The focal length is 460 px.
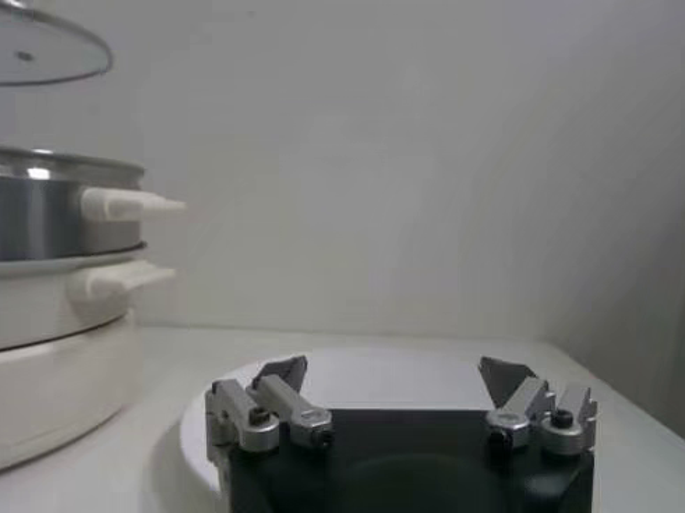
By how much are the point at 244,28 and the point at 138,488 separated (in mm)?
593

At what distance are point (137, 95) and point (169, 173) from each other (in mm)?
119

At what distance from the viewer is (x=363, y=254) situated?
691 millimetres

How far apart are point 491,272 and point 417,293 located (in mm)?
118

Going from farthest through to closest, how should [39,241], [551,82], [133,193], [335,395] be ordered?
1. [551,82]
2. [335,395]
3. [133,193]
4. [39,241]

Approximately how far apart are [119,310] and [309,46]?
45.3 cm

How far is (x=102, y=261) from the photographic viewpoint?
361mm

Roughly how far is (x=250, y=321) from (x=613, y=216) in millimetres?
576

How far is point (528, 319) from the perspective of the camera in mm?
692

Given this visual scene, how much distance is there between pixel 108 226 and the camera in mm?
368

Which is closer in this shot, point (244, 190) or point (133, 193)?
point (133, 193)

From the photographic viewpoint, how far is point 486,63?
0.646 metres

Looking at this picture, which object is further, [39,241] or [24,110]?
[24,110]

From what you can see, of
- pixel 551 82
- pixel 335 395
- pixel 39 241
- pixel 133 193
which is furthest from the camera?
pixel 551 82

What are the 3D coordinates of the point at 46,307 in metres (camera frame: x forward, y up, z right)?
(0.331, -0.036, -0.206)

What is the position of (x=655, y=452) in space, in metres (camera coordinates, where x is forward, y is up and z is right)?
(0.372, -0.169, 0.269)

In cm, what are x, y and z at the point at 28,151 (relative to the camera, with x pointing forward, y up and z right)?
(31.0, 6.8, -20.4)

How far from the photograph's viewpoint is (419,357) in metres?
0.571

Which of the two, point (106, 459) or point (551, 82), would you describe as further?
point (551, 82)

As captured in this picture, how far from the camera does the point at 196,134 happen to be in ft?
2.240

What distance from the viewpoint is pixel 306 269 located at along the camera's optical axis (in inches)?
27.47

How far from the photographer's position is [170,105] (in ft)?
2.229

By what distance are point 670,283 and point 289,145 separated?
2.045 feet
